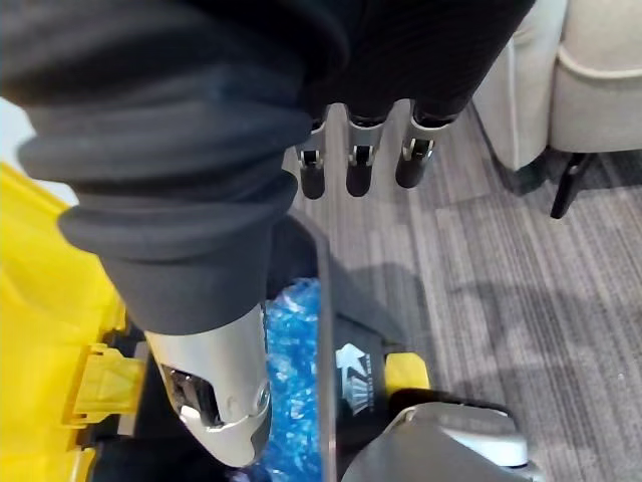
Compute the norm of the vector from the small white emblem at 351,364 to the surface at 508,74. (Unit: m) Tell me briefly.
Best guess: 0.367 m.
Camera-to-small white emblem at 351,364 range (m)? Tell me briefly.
Approximately 0.332 m.
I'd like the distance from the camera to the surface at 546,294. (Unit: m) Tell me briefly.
0.524 m, roughly.
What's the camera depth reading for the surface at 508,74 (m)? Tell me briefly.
It's about 0.337 m away.
